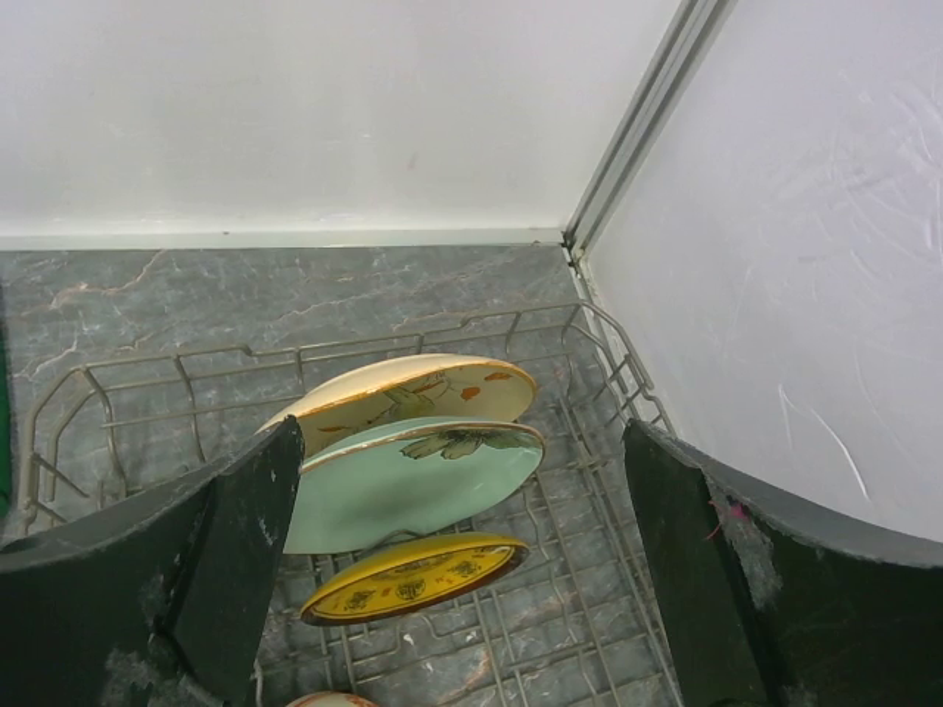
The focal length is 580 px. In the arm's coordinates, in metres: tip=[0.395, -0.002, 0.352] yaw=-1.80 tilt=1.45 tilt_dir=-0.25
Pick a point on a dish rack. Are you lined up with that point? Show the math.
Dish rack: at (568, 632)
Where the gripper would land if lowered straight down: (380, 626)
Gap right in the picture ≈ 0.146 m
Gap up in the picture ≈ -0.001 m
Picture right, in the arm's axes = (cos(yaw), sin(yaw)) = (cos(-1.80), sin(-1.80)) = (-0.227, -0.974)
Picture up, in the arm's axes = (-sin(yaw), cos(yaw)) = (0.974, -0.227)
Move = gap right * picture right + gap up * picture up = 0.146 * (-0.227, -0.974) + (-0.001) * (0.974, -0.227) = (-0.034, -0.142) m
New position = tip + move = (0.395, -0.002) + (-0.034, -0.142) = (0.361, -0.144) m
Length of the move = sqrt((-0.034)^2 + (-0.142)^2) = 0.146 m
Lined up (within 0.02 m)? 0.146 >= 0.02, so no
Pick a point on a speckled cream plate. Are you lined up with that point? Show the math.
Speckled cream plate: at (428, 383)
Where the gripper would land if lowered straight down: (380, 626)
Gap right in the picture ≈ 0.008 m
Gap up in the picture ≈ 0.105 m
Picture right, in the arm's axes = (cos(yaw), sin(yaw)) = (cos(-1.80), sin(-1.80)) = (-0.227, -0.974)
Picture up, in the arm's axes = (-sin(yaw), cos(yaw)) = (0.974, -0.227)
Move = gap right * picture right + gap up * picture up = 0.008 * (-0.227, -0.974) + 0.105 * (0.974, -0.227) = (0.100, -0.032) m
New position = tip + move = (0.395, -0.002) + (0.100, -0.032) = (0.495, -0.034) m
Length of the move = sqrt(0.100^2 + (-0.032)^2) = 0.105 m
Lined up (within 0.02 m)? 0.105 >= 0.02, so no
